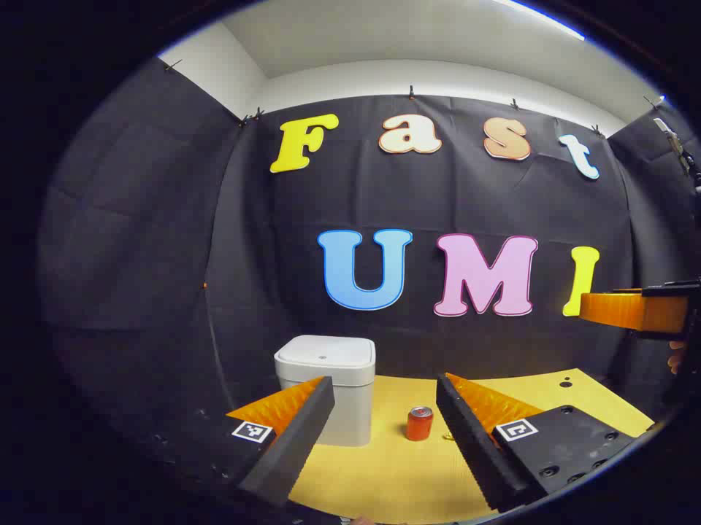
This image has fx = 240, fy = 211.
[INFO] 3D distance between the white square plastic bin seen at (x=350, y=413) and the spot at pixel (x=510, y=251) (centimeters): 72
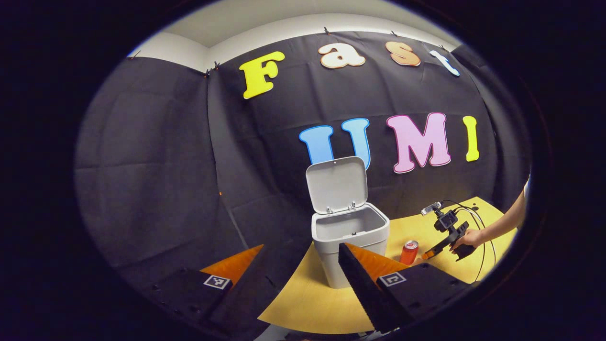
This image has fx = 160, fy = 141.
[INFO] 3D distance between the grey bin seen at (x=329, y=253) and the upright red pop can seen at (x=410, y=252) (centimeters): 31
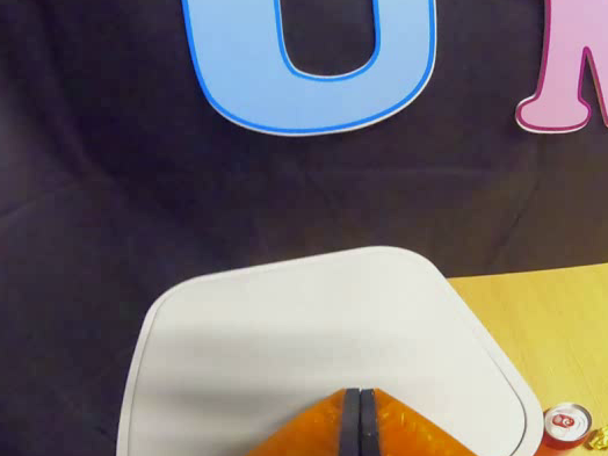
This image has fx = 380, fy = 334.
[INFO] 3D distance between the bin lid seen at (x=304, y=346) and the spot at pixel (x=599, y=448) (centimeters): 46
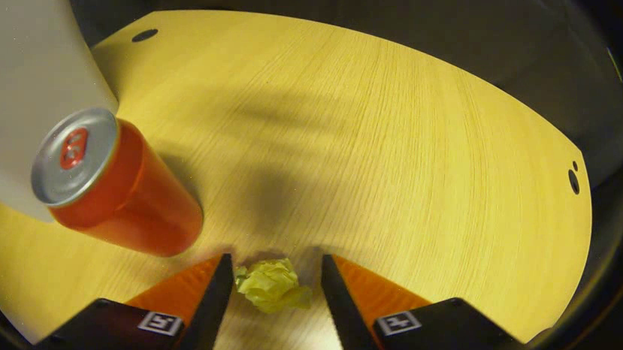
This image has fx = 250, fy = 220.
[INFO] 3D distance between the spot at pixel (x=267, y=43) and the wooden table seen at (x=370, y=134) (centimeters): 21
